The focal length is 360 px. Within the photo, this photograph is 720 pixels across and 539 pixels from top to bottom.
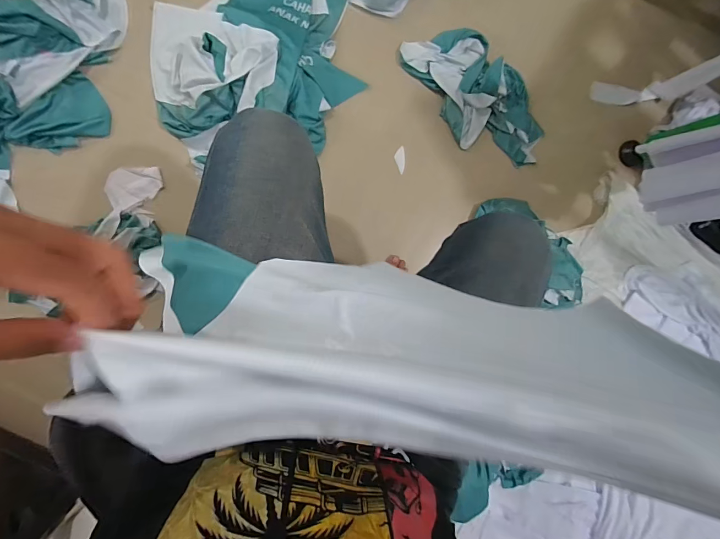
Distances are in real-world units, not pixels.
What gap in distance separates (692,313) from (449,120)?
0.968 m

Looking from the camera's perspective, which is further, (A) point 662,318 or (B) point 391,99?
(A) point 662,318

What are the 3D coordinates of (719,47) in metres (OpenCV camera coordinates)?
(1.251, -0.776, 1.239)

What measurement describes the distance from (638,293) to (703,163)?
0.514 meters

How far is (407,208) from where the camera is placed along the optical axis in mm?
995

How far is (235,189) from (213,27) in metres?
0.676

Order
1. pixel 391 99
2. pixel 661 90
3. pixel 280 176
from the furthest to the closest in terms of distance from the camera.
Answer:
pixel 661 90 → pixel 391 99 → pixel 280 176

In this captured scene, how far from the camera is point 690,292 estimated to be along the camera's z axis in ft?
3.637

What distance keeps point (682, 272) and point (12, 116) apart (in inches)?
72.91

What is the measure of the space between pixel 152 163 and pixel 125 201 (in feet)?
0.371

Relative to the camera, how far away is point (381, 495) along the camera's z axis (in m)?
0.301

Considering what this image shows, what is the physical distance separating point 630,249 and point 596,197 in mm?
203

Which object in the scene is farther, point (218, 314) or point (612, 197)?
point (612, 197)

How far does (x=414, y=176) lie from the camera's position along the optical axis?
99.1 centimetres

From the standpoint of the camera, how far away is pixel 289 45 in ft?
2.782

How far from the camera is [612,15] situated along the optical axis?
1.088m

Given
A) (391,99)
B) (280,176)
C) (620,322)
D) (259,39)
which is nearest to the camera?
(620,322)

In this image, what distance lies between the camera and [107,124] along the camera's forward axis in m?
0.872

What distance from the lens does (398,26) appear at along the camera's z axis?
95.5cm

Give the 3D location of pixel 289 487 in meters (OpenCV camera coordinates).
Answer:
(-0.059, 0.182, 0.297)

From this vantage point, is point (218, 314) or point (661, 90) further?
point (661, 90)

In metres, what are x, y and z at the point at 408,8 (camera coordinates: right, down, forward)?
(0.129, -0.697, 0.950)

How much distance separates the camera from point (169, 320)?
1.350 ft
